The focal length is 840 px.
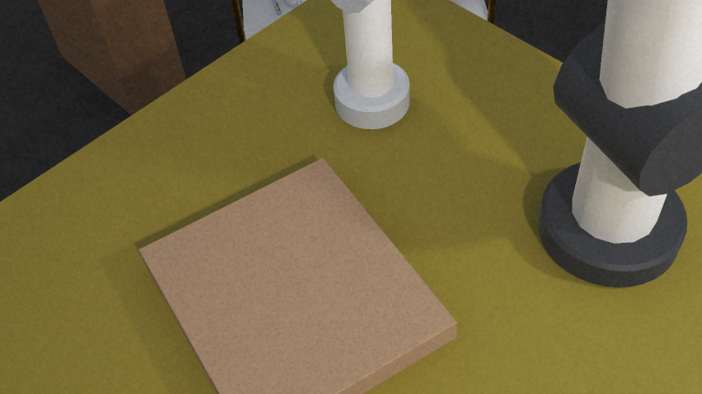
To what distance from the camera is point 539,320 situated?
0.763 meters

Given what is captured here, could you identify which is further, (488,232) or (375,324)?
(488,232)

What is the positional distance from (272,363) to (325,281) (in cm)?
9.2

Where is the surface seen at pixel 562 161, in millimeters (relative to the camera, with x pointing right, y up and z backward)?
(221, 37, -877)

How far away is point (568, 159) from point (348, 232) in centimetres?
25.3

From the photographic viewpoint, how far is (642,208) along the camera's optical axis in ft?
2.387

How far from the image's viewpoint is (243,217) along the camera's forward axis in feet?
2.691

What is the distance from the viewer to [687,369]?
724mm

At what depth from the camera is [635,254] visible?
759mm

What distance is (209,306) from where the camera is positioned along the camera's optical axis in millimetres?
759

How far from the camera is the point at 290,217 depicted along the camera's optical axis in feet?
2.677

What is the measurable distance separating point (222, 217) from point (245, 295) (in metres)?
0.096

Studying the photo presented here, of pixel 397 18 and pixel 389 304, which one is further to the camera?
pixel 397 18

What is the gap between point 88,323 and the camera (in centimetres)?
78.9

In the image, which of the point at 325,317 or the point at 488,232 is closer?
the point at 325,317

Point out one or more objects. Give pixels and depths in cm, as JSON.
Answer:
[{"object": "box", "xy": [296, 294], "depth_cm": 76.1}]

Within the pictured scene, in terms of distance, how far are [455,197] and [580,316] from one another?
17.6 centimetres

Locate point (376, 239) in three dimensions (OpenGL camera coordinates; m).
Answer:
(0.024, -0.041, -0.794)
